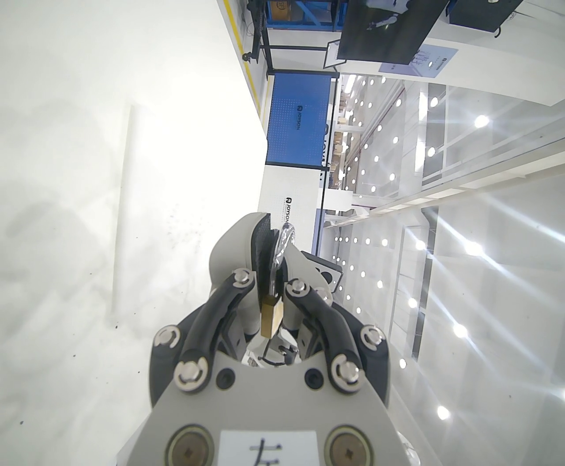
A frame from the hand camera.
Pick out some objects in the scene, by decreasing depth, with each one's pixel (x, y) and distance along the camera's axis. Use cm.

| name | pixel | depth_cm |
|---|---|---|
| white partition panel | [290, 194] | 364.6 |
| blue partition panel | [296, 130] | 359.3 |
| blue metal shelf | [316, 15] | 250.0 |
| cardboard box | [280, 10] | 248.1 |
| black monitor | [387, 31] | 201.4 |

